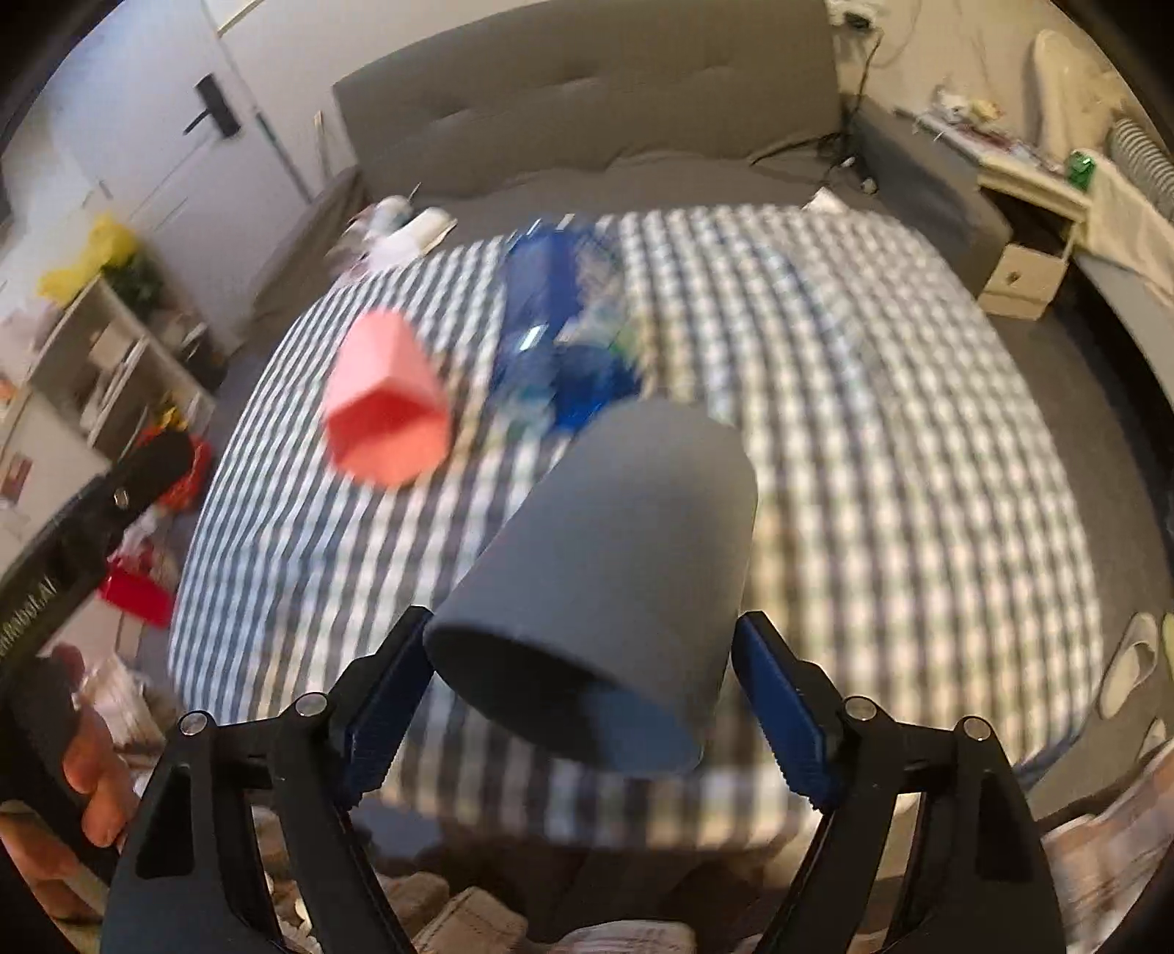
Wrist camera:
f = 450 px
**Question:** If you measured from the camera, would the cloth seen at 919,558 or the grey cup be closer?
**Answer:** the grey cup

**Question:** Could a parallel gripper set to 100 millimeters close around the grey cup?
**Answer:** yes

